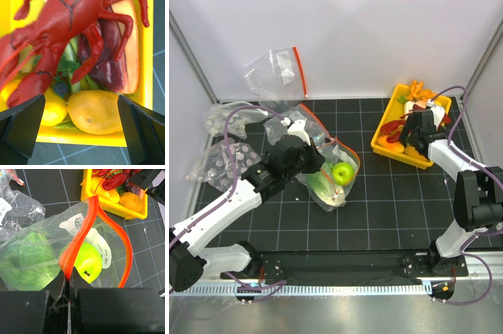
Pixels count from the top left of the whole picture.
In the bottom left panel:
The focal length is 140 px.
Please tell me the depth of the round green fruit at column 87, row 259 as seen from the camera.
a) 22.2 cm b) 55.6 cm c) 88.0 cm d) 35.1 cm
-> a
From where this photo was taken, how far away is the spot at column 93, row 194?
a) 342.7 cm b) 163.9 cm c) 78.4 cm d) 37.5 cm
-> d
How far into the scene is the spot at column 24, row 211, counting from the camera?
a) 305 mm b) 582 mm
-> a
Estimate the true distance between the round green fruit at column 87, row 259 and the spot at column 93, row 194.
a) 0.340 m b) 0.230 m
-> b
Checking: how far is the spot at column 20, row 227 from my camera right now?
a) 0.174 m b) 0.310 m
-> b
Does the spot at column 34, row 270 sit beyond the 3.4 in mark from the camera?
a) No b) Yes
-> b
